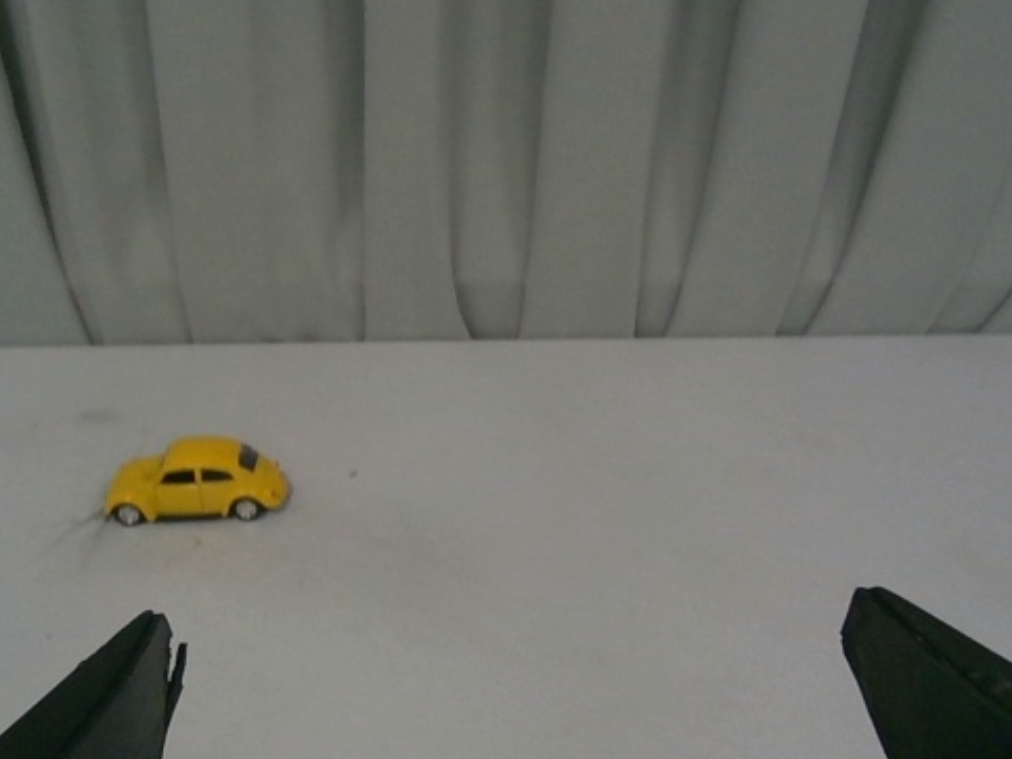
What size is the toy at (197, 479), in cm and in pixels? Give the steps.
Real span ≈ 10.4 cm
Edge pixels: (114, 483), (284, 475)
Apparent span = √((284 - 114)² + (483 - 475)²) = 170 px
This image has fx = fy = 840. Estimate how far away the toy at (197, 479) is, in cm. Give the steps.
Depth = focal length · real span / apparent span = 840 · 10.4 / 170 = 51.4 cm
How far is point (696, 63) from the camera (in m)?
0.579
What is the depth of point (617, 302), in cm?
68.0
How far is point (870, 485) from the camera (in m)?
0.555
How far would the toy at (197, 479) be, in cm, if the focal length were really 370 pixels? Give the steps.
Depth = focal length · real span / apparent span = 370 · 10.4 / 170 = 22.6 cm
